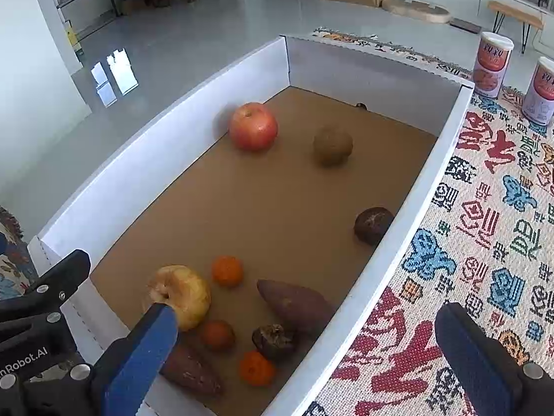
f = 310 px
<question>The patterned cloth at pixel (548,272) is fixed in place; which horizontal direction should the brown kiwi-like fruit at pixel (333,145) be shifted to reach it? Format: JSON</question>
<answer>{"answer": "right"}</answer>
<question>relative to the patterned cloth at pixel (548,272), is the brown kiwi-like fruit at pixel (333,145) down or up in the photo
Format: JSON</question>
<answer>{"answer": "up"}</answer>
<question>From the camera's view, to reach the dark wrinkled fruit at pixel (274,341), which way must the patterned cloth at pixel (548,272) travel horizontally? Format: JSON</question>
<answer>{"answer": "left"}</answer>
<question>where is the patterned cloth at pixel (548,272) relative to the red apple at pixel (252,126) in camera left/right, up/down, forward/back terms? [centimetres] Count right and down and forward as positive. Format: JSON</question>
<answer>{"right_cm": 36.0, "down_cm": 18.3, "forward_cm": -9.8}</answer>
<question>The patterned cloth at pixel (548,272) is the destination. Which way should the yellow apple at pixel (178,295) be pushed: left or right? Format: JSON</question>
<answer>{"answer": "right"}</answer>
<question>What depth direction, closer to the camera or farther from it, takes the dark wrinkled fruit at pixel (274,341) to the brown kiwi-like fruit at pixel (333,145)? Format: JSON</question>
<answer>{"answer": "farther"}</answer>
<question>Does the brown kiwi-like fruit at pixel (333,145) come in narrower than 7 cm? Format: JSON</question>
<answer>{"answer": true}</answer>
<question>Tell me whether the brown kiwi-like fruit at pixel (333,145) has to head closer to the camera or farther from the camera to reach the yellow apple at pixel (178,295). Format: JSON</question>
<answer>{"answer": "closer"}</answer>
